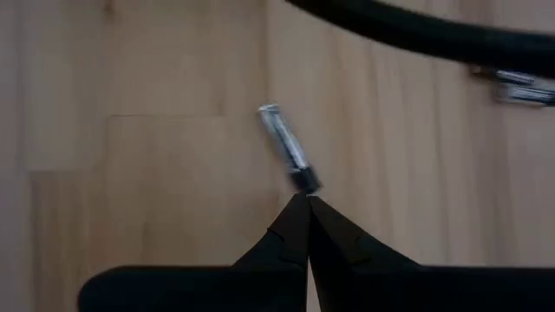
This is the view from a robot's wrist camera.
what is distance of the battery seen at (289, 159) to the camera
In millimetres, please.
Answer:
120 mm or so.
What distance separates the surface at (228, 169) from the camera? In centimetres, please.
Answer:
11.2 cm.
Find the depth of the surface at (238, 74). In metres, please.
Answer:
It's roughly 0.117 m from the lens.
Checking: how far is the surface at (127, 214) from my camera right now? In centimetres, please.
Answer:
About 9.9 cm from the camera.
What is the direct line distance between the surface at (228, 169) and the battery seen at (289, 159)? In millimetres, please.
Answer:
26 mm or so.
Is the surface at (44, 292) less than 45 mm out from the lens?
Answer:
Nope.
